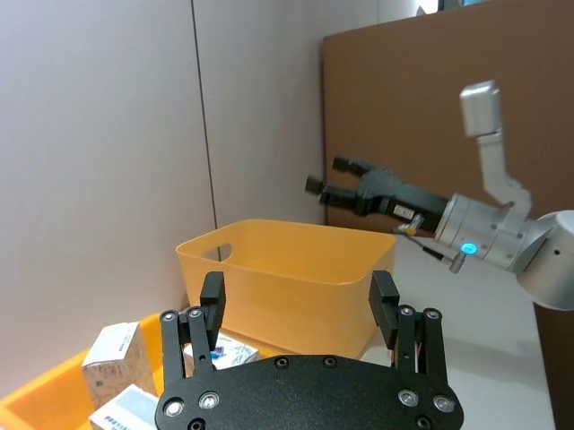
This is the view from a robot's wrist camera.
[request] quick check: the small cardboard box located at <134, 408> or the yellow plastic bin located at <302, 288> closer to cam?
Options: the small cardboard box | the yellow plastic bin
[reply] the small cardboard box
